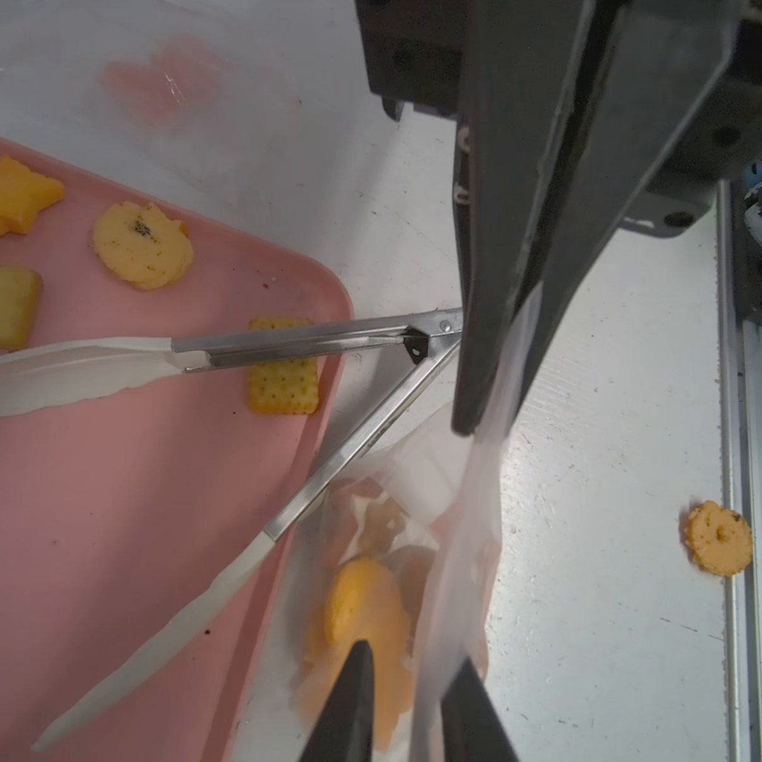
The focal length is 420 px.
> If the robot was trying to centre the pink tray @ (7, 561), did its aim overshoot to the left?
No.
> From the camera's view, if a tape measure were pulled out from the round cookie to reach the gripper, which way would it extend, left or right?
Right.
